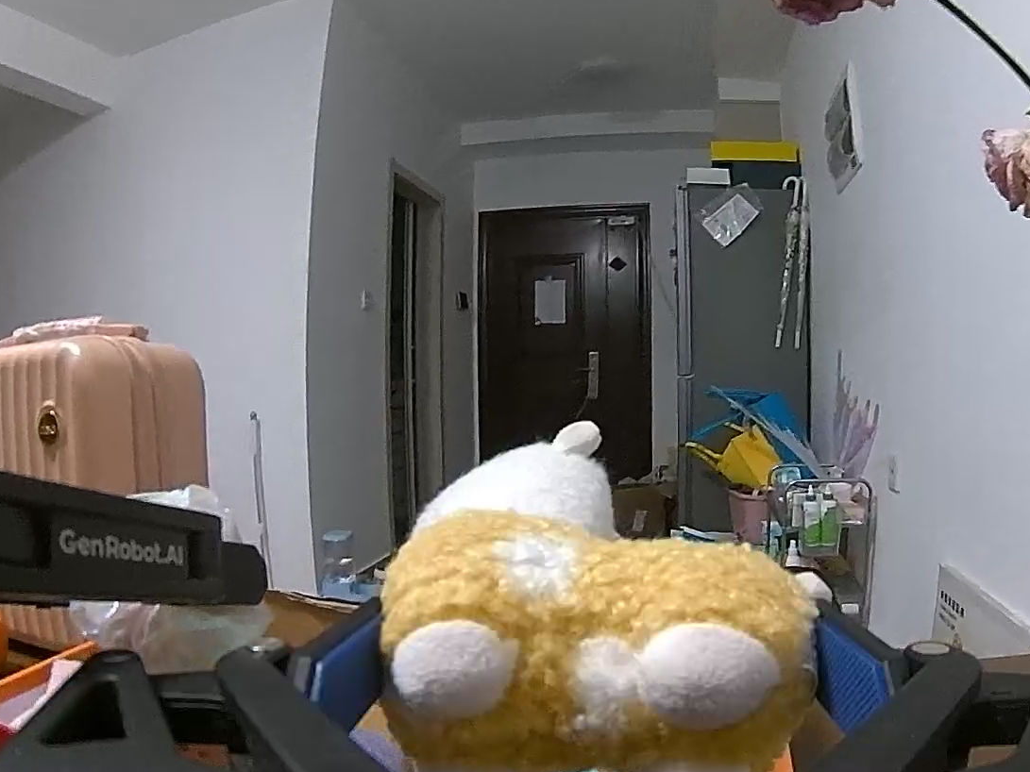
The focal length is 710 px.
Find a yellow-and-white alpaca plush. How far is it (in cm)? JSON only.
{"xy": [598, 650], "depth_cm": 11.5}
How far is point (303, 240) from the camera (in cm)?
254.6
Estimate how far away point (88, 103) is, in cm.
253.7
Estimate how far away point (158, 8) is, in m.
2.286
